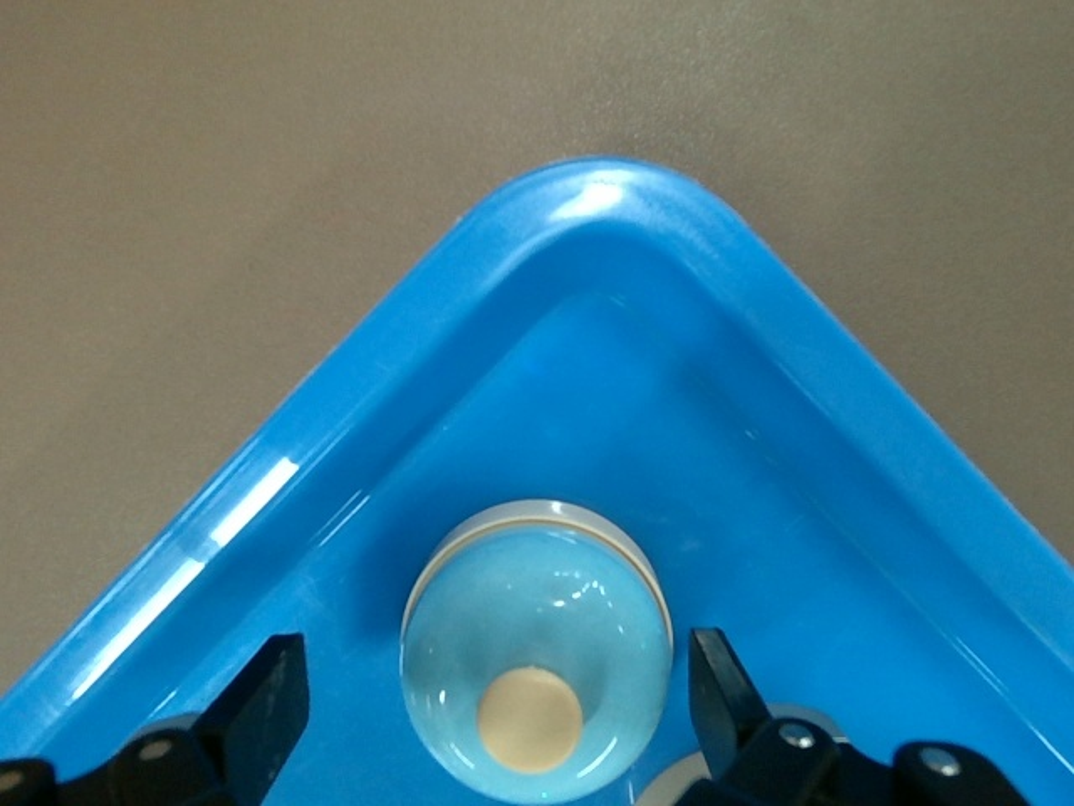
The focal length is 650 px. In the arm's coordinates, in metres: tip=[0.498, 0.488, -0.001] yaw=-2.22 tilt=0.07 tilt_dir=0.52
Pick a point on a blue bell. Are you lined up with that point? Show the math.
Blue bell: at (534, 660)
Spot straight below the gripper: (498, 642)
Gap right in the image ~ 0.011 m
Gap up in the image ~ 0.015 m (measured in the arm's xy plane; from this camera angle, the point appears below the landing spot)
Image right, in the arm's axes = (cos(yaw), sin(yaw)) = (cos(-2.22), sin(-2.22)) = (-0.605, -0.797)
Image up, in the arm's axes = (-sin(yaw), cos(yaw)) = (0.797, -0.605)
Move = gap right * image right + gap up * image up = 0.011 * (-0.605, -0.797) + 0.015 * (0.797, -0.605) = (0.005, -0.018) m
New position = tip + move = (0.498, 0.488) + (0.005, -0.018) = (0.503, 0.470) m
Distance to move = sqrt(0.005**2 + (-0.018)**2) = 0.019 m
Lined up (within 0.02 m)? 0.019 < 0.02, so yes
